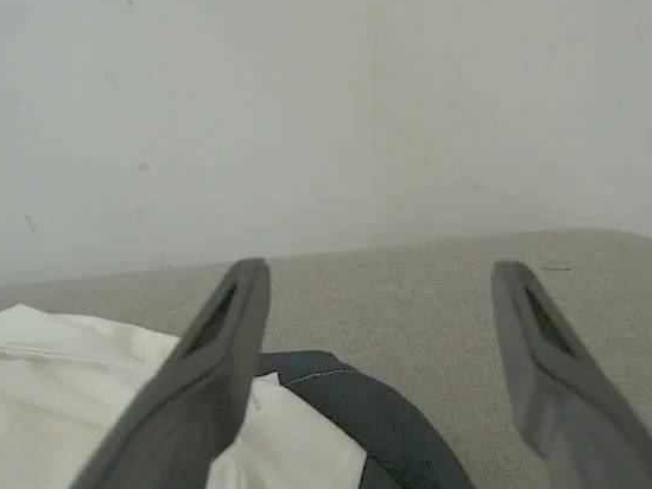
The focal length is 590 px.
The spot at pixel (278, 141) is more remote from the camera than the spot at pixel (445, 316) by 18.5 cm.
The camera sees the spot at pixel (436, 259) at a depth of 44.0 cm.
The range from the camera to the spot at pixel (284, 103) is 52.9 cm.
